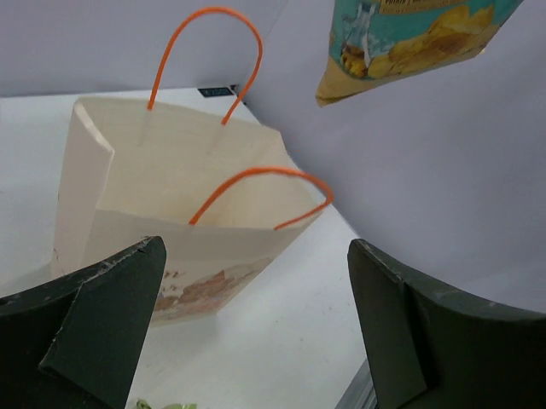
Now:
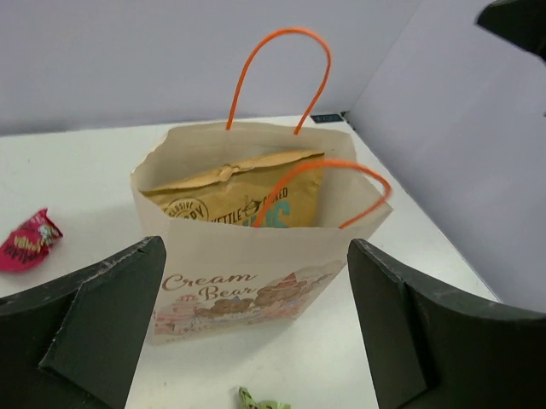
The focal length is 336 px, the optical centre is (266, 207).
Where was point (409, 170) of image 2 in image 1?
[299, 145]
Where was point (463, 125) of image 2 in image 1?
[345, 101]
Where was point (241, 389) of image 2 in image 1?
[140, 402]
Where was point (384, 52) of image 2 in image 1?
[269, 23]
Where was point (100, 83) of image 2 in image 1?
out of view
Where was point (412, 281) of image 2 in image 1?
on the gripper
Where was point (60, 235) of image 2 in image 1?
out of view
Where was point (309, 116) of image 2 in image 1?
[196, 89]
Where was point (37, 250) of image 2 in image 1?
out of view
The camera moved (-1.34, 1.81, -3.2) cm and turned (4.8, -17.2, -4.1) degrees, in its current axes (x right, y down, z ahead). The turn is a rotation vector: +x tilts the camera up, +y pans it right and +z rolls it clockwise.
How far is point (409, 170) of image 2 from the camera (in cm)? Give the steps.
Match in image 1: (299, 145)
Lens distortion: small
Corrected for the turn = (299, 145) rotated by (-4.8, 17.2, 4.1) degrees = (410, 177)
Disparity in y = 177 − 170 = 7 px, too small to triangulate
Depth ≈ 86.6 cm
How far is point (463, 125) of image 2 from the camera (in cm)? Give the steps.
Match in image 1: (345, 101)
Lens distortion: small
Corrected for the turn = (345, 101) rotated by (-4.8, 17.2, 4.1) degrees = (467, 130)
Disparity in y = 130 − 125 = 5 px, too small to triangulate
Depth ≈ 73.7 cm
